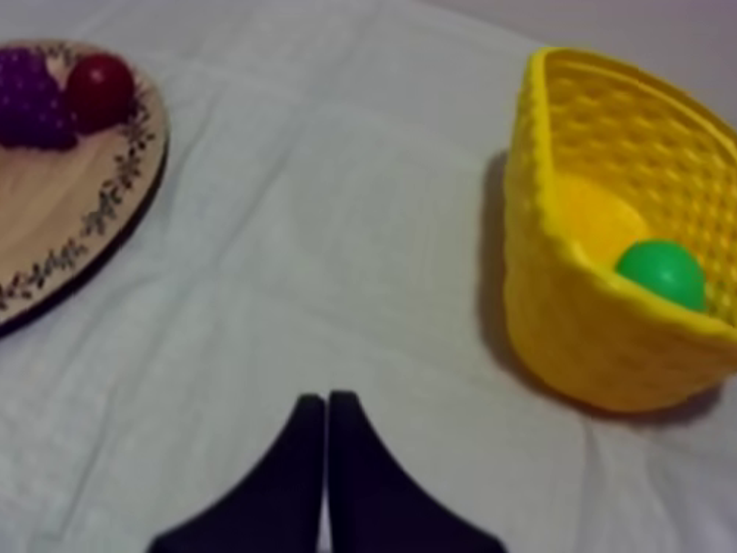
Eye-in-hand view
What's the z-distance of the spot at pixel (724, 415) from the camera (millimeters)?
304
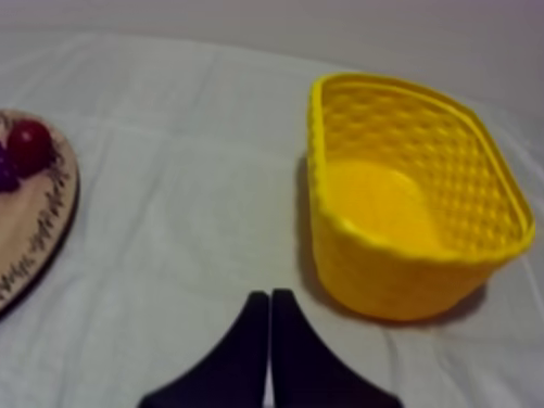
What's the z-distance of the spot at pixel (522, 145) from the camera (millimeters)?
526
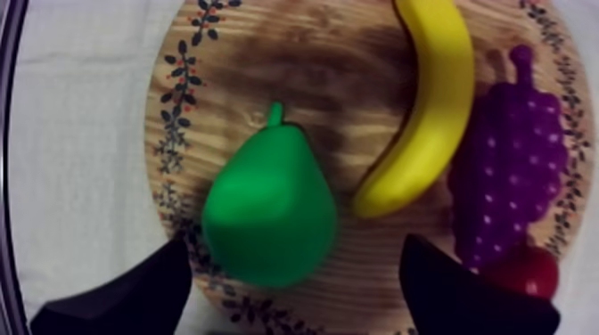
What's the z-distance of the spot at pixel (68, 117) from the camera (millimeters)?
184
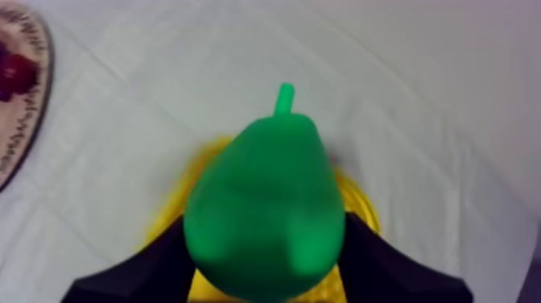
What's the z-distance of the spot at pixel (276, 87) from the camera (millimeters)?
356
